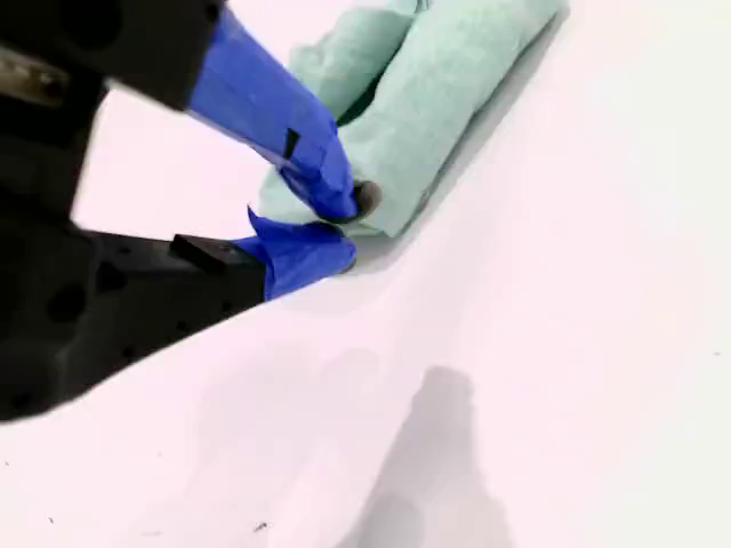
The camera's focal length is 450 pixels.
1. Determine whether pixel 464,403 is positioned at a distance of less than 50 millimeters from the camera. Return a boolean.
false
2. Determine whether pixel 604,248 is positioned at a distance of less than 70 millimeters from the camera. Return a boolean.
false
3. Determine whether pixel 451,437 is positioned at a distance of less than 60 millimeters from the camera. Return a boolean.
false
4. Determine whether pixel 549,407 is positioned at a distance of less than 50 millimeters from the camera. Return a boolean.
false
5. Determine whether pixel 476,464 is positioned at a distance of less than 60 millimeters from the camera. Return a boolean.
false
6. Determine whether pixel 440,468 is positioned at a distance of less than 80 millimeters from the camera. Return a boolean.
false
